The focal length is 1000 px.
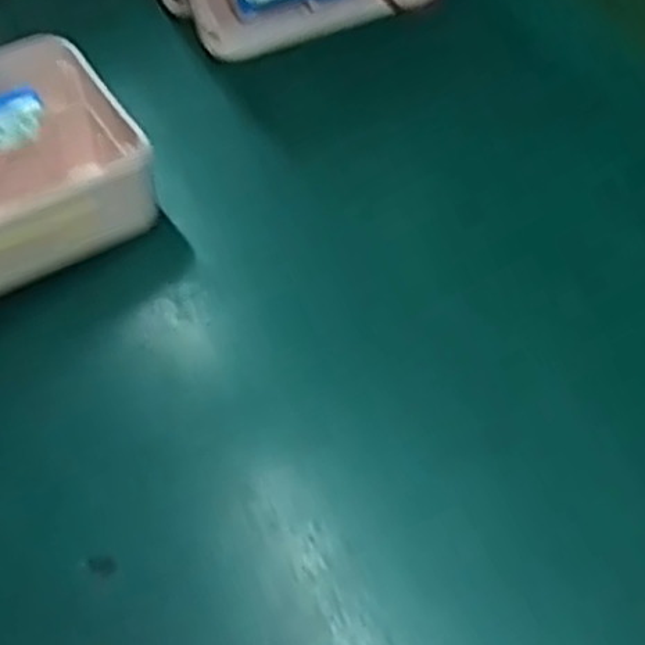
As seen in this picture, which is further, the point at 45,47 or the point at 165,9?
the point at 165,9

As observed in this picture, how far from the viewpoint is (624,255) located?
17.49 inches

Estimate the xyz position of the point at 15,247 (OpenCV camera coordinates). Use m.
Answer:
(-0.120, -0.030, 0.398)

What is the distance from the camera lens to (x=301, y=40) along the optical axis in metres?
0.497

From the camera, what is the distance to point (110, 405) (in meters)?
0.445

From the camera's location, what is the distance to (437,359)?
46.0 cm

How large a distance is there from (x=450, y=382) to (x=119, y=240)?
161 millimetres

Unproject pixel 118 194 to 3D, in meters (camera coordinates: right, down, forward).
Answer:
(-0.083, -0.053, 0.411)

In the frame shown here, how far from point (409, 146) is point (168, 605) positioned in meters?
0.233

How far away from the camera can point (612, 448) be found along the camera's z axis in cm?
42.9

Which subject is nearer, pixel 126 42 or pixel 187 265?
pixel 187 265

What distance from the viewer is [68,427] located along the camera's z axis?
17.37 inches

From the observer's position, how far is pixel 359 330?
464 millimetres

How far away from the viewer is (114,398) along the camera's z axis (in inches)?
17.50

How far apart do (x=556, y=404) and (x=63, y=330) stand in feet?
0.712

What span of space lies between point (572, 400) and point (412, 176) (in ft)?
0.410

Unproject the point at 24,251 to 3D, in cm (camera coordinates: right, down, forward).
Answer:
(-11.8, -2.9, 40.2)

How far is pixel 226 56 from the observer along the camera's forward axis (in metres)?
0.489

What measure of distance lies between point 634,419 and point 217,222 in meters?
0.207

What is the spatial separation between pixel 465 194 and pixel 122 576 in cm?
22.8
